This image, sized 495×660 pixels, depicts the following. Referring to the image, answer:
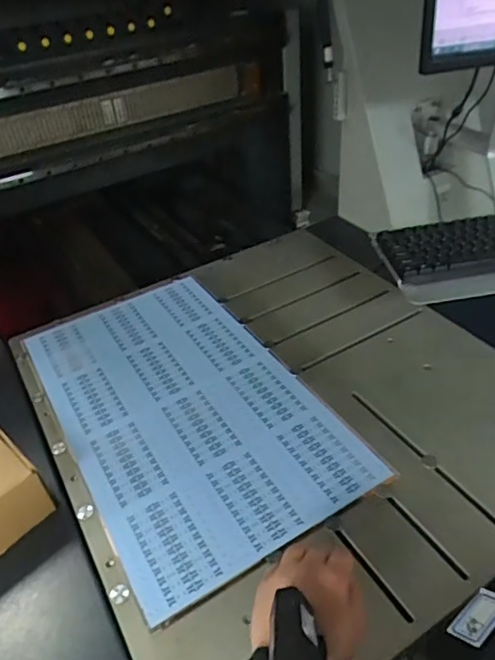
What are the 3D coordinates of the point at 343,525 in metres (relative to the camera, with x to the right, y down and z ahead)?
(0.112, 0.227, 0.618)

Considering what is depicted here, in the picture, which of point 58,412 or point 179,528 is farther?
point 58,412

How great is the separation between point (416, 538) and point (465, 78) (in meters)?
0.877

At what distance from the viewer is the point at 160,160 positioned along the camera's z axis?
1320mm

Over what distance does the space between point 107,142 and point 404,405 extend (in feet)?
3.101

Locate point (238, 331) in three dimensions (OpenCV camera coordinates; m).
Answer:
(-0.016, 0.002, 0.919)

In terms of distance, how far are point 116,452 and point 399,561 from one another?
1.274 feet

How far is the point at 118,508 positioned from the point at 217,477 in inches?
5.02

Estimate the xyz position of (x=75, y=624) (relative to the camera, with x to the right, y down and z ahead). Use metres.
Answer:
(-0.183, 0.313, 0.563)

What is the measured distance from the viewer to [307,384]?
801 mm

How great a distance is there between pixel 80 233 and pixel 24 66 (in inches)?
20.78

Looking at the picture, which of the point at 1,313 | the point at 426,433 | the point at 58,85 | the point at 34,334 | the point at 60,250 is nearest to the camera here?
the point at 426,433

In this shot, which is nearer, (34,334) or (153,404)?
(153,404)

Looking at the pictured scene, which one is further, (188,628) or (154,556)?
(154,556)

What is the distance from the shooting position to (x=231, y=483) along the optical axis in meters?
0.677

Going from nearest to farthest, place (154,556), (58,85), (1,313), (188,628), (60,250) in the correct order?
(188,628) → (154,556) → (58,85) → (1,313) → (60,250)

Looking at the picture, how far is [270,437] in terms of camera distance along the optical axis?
2.388 ft

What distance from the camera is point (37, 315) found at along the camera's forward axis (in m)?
1.254

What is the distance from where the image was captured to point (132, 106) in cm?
123.2

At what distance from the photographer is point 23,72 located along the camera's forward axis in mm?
1062

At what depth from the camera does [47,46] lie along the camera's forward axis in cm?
108.9

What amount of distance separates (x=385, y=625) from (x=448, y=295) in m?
0.457

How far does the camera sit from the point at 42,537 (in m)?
0.653
